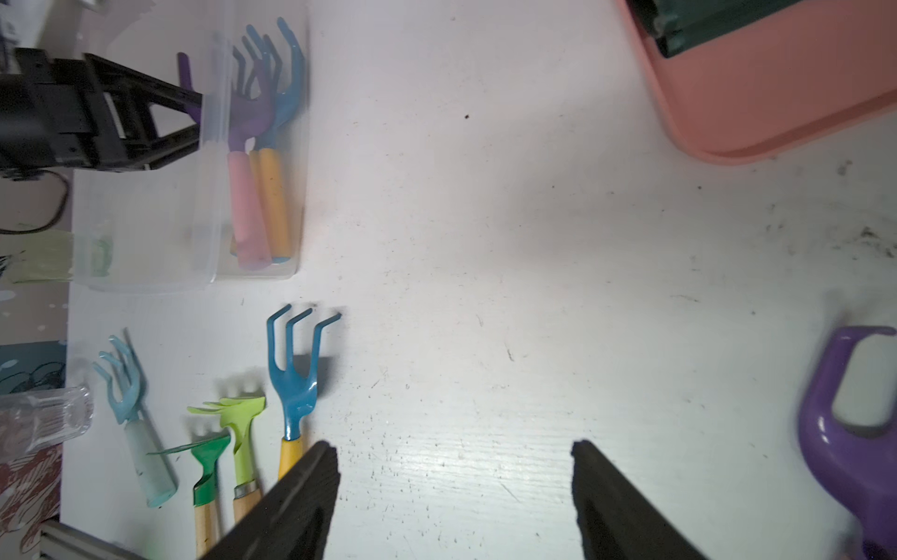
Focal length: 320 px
Q1. Should the hand be moved left or right to match up with the pink handle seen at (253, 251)?
A1. left

Q2. Would the gripper still be short of the pink handle after advancing 40 cm in the direction it points? Write 1 for yes and 0 for no.
A2. 0

